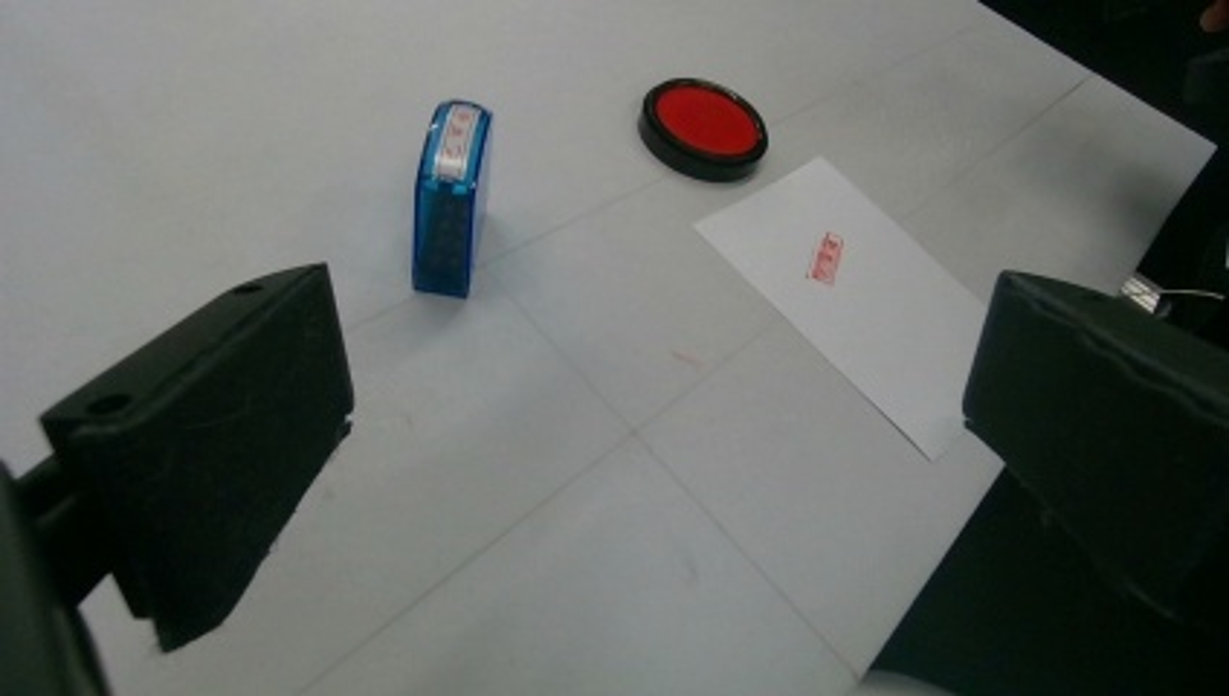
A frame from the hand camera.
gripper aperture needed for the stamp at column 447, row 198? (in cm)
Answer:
2.2cm
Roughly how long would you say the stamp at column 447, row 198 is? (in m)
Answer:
0.070m
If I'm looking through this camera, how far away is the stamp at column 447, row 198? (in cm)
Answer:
20.7cm
